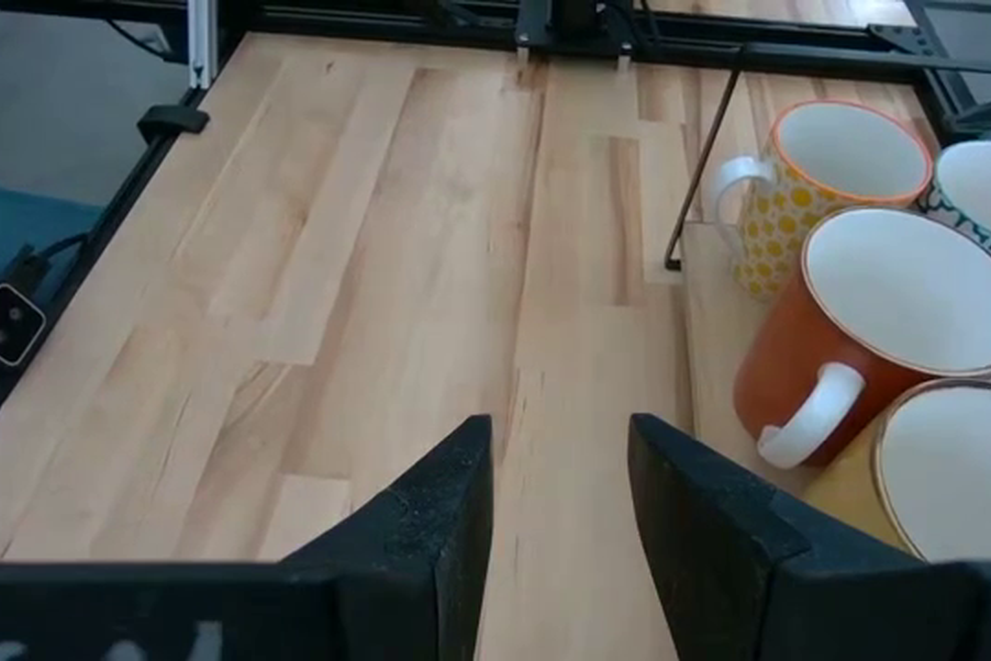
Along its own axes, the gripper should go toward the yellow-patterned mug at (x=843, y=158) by 7.4 inches right and 1.2 inches up.
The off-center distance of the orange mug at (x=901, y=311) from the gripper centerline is 6.1 inches right.
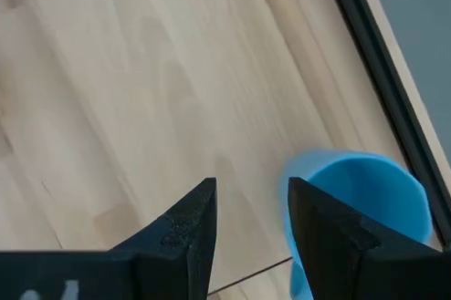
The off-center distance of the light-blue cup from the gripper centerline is 3.9 inches right.
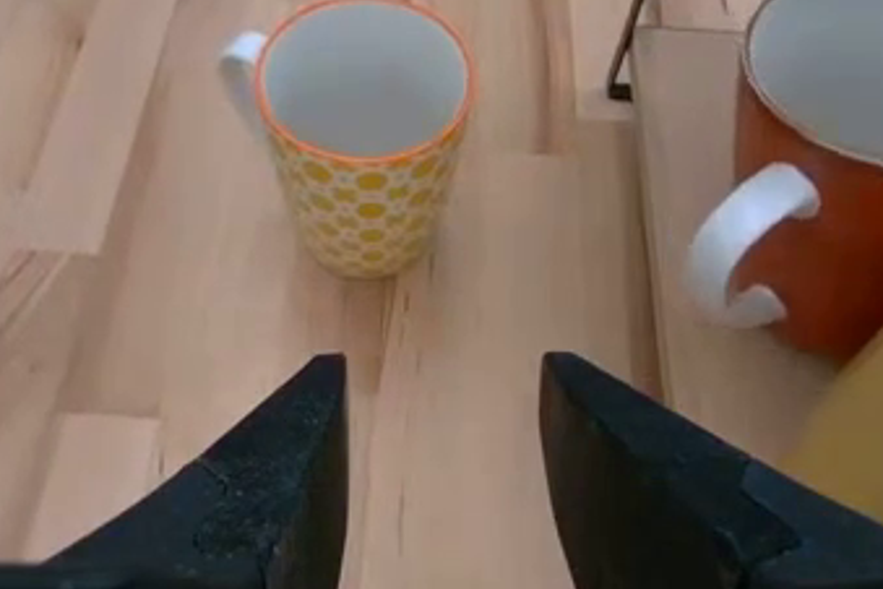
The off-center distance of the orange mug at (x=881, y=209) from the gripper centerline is 5.3 inches right.
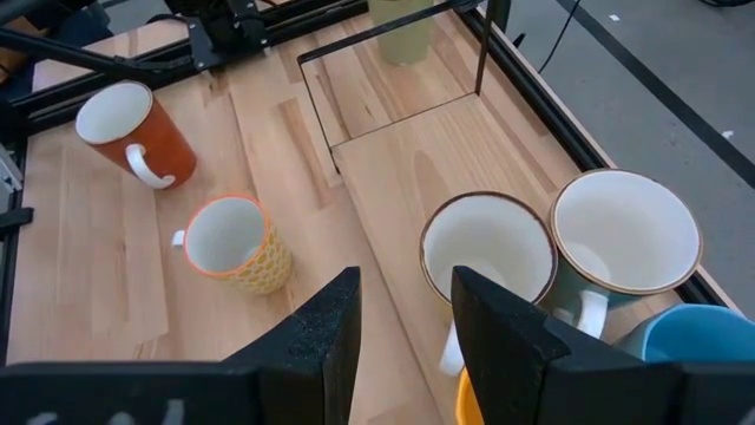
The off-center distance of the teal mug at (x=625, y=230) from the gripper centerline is 6.5 inches right.
